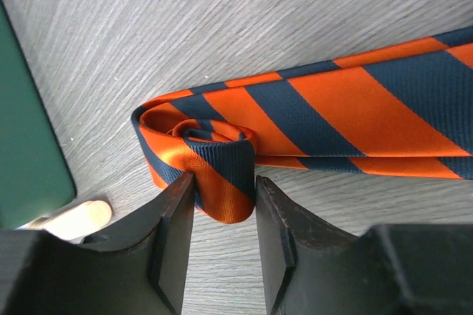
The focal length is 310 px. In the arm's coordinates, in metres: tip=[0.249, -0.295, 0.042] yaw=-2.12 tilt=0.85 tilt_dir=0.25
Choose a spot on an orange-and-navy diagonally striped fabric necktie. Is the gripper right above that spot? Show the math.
Orange-and-navy diagonally striped fabric necktie: pixel (411, 109)
Going straight down, the gripper lands at: (222, 181)
Gap right in the picture: about 0.071 m
Gap up in the picture: about 0.042 m
Picture right, in the arm's axes = (cos(yaw), sin(yaw)) = (cos(-2.12), sin(-2.12)) = (-0.522, -0.853)
Picture up, in the arm's axes = (-sin(yaw), cos(yaw)) = (0.853, -0.522)
Move = gap right * picture right + gap up * picture up = 0.071 * (-0.522, -0.853) + 0.042 * (0.853, -0.522) = (-0.001, -0.082) m
New position = tip + move = (0.249, -0.295) + (-0.001, -0.082) = (0.248, -0.377) m
Length of the move = sqrt((-0.001)^2 + (-0.082)^2) = 0.082 m
Lined up (within 0.02 m)? 0.082 >= 0.02, so no
